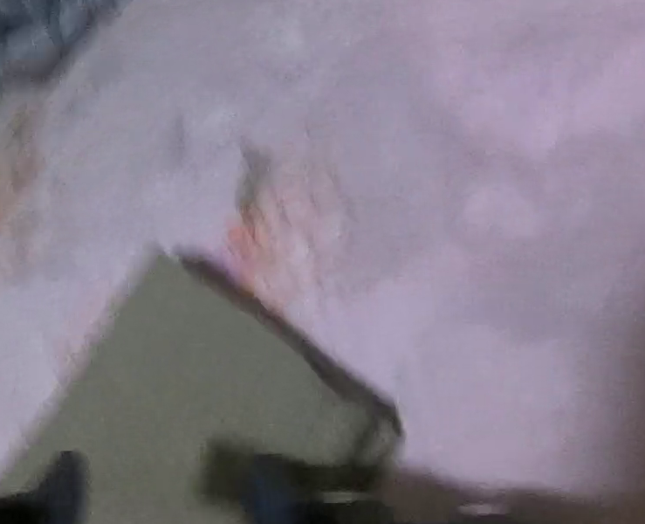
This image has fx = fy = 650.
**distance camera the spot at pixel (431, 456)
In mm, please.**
145 millimeters

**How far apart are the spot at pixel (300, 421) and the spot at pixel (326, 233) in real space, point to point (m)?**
0.073 meters

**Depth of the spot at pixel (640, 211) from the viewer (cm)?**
14.1 centimeters

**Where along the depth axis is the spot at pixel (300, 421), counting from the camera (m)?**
0.158 meters

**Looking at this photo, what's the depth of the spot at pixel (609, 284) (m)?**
0.138 meters

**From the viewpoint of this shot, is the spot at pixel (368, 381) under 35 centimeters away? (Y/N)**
Y

